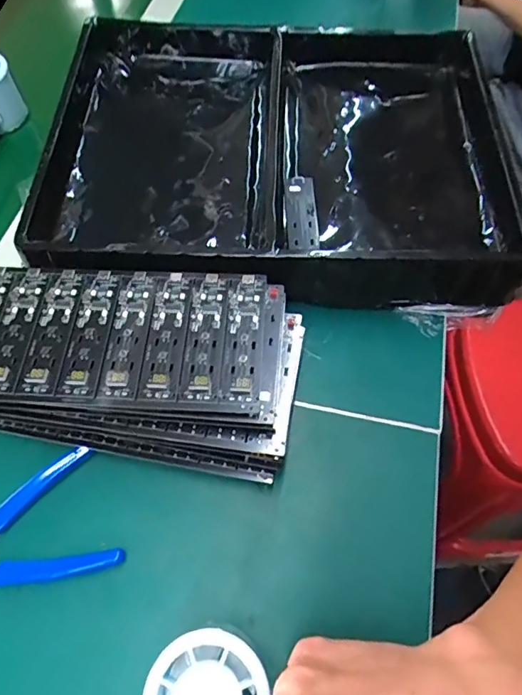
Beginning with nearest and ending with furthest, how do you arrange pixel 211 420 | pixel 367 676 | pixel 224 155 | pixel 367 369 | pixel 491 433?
pixel 367 676
pixel 211 420
pixel 367 369
pixel 224 155
pixel 491 433

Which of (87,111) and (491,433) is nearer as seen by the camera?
(87,111)

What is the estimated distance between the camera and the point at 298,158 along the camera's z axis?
434 mm

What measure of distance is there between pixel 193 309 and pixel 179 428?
0.255 feet

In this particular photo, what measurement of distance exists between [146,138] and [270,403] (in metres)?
0.288

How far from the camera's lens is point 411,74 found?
482 millimetres

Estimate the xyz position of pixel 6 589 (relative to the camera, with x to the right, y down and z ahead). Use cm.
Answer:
(-15.3, 14.5, 29.9)

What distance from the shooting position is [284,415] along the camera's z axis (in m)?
0.307

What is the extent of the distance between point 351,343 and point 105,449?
7.62 inches

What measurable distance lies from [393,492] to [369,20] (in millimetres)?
689

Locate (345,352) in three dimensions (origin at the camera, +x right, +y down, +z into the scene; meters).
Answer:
(0.064, 0.003, 0.380)

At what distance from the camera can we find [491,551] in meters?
0.865

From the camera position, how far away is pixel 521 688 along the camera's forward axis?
0.655 feet

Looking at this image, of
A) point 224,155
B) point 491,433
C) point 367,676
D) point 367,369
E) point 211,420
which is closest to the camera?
point 367,676

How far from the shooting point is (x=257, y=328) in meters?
0.320

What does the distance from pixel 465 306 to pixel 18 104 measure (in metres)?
0.495

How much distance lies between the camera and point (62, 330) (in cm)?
32.2

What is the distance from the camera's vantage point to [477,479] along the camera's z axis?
684 millimetres

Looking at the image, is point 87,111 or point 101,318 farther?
point 87,111

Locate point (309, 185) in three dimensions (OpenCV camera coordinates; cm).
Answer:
(4.0, -13.4, 41.0)

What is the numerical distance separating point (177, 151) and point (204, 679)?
15.29 inches

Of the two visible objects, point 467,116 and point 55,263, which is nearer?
point 55,263

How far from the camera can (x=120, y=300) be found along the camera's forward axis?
334 mm
